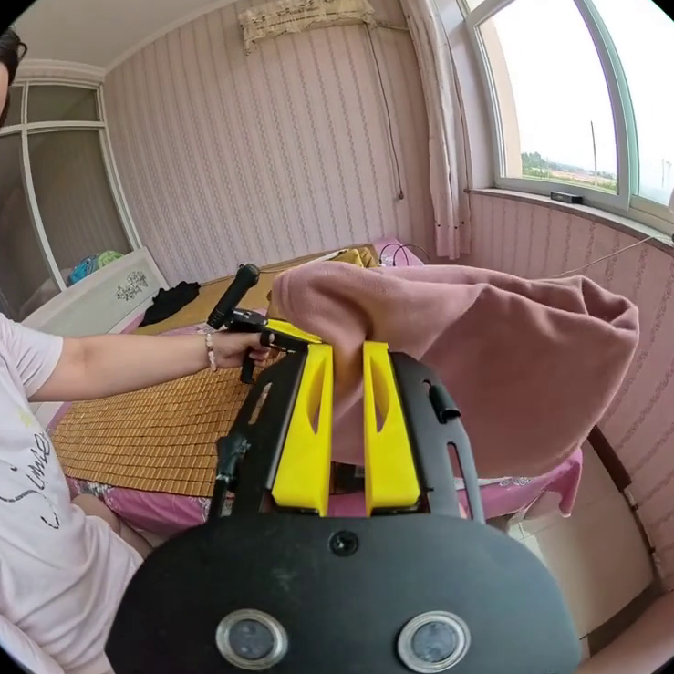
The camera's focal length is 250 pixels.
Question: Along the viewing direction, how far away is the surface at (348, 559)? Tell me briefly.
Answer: 0.04 m from the camera.

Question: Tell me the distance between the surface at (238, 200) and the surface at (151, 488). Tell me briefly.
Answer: ~2.12 m

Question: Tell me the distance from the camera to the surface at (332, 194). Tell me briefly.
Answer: 1.95 m or so.

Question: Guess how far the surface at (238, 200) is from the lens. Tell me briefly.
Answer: The surface at (238, 200) sits about 1.90 m away.

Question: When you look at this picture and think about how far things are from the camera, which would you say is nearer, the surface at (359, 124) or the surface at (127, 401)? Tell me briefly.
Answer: The surface at (127, 401) is closest.

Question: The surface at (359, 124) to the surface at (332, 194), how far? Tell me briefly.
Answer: Straight line: 0.64 m.

